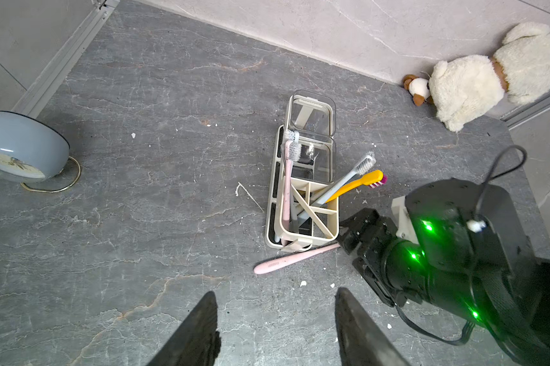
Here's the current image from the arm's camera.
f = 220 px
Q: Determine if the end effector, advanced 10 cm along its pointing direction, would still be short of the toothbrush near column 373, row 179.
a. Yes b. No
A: a
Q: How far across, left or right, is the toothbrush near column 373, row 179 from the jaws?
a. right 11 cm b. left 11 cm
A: a
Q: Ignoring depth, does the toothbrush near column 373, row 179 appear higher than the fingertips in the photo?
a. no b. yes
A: b
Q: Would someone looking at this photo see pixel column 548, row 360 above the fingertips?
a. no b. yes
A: a
